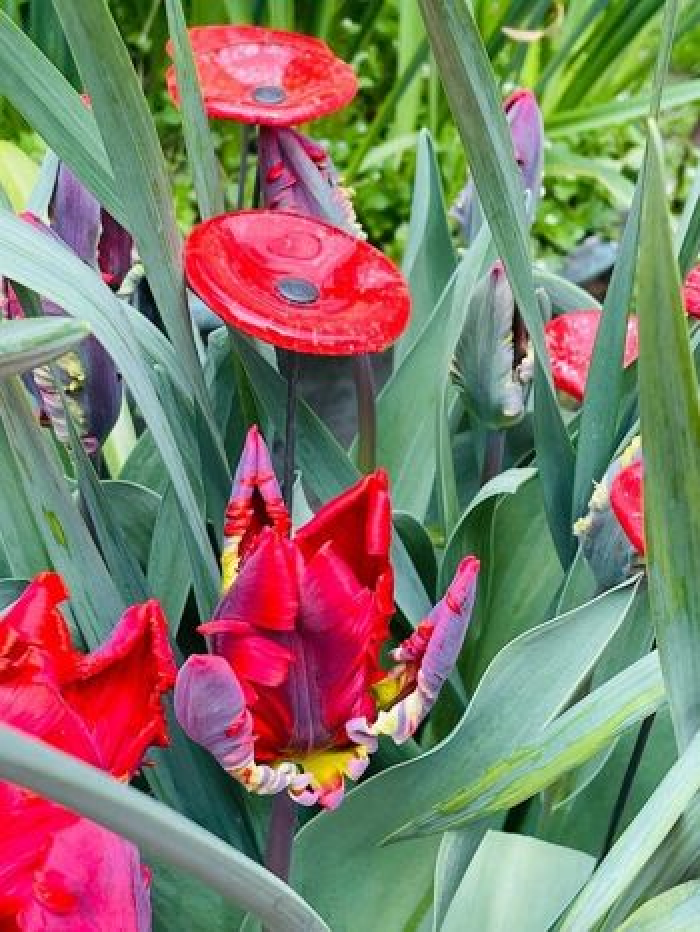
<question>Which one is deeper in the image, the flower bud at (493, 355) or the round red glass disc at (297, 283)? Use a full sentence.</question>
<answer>From the camera's viewpoint, the farther of the round red glass disc at (297, 283) and the flower bud at (493, 355) is the flower bud.</answer>
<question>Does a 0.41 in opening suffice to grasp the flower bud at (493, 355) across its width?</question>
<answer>No</answer>
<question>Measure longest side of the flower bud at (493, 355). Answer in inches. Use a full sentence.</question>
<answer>Taking its longest dimension, the flower bud at (493, 355) measures about 2.3 in.</answer>
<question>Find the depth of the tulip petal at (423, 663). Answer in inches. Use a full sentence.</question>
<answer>The photo places the tulip petal at (423, 663) at a depth of 23.9 in.</answer>
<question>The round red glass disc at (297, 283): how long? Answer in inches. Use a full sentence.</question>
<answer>From one end to the other, the round red glass disc at (297, 283) is roughly 2.7 in.</answer>
